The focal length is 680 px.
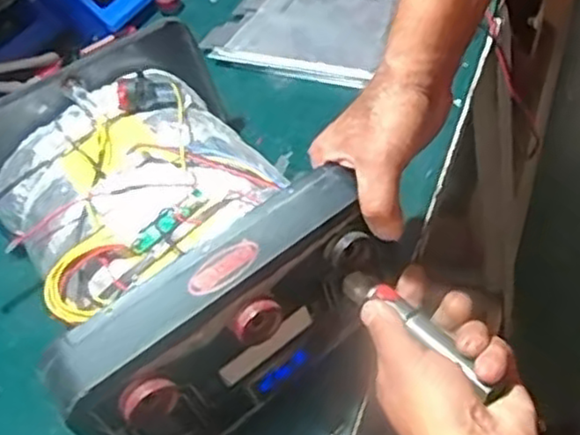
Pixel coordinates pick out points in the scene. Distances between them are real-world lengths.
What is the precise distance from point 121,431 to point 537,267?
1.343 metres

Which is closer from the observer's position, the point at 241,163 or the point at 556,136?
the point at 241,163

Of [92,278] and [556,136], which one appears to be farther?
[556,136]

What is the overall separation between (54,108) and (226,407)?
12.84 inches

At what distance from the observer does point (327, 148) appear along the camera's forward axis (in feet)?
1.575

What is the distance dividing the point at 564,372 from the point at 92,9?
3.944 ft

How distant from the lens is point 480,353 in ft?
1.378

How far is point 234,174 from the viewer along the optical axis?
0.536 meters

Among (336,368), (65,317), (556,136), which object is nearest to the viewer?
(65,317)

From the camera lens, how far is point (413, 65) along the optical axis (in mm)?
440

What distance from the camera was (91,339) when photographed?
433 millimetres

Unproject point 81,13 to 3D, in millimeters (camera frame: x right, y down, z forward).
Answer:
(-256, -260, 896)

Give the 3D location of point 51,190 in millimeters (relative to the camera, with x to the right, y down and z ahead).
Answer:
(-184, -25, 588)

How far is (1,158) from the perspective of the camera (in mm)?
661

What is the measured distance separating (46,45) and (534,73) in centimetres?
105.5

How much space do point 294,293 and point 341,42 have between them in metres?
0.407

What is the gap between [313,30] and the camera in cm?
81.6

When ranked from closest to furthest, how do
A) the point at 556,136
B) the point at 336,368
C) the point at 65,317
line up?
the point at 65,317
the point at 336,368
the point at 556,136

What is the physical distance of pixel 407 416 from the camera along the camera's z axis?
0.404 m

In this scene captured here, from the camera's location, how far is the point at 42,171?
610 millimetres

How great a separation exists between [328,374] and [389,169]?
0.606 feet

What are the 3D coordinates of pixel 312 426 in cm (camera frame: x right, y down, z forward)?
(2.1, 15.1, 52.8)
